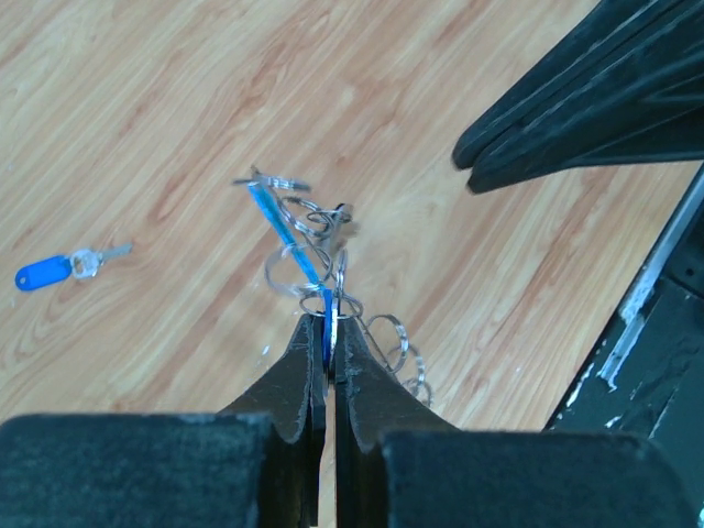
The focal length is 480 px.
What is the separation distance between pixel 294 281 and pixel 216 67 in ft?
0.725

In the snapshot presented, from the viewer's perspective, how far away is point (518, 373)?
0.382 m

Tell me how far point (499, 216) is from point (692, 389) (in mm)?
200

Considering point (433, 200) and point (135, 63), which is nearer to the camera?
point (433, 200)

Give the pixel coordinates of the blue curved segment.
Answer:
(284,226)

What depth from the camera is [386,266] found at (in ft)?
1.315

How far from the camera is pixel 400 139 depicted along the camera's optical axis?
43.0 centimetres

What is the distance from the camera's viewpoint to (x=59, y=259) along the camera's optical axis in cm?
39.2

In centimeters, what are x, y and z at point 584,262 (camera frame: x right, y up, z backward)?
(19.5, 0.1, -40.5)

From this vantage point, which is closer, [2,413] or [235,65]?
[2,413]

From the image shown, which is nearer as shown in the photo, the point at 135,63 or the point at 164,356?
the point at 164,356

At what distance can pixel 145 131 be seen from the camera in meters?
0.428

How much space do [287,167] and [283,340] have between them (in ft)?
0.498

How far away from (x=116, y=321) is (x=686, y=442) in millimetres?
459

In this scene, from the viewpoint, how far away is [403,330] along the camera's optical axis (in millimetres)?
388

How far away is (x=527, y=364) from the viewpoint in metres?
0.383

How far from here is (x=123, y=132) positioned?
42.7 cm

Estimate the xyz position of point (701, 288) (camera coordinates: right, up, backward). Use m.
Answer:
(0.284, -0.020, -0.394)
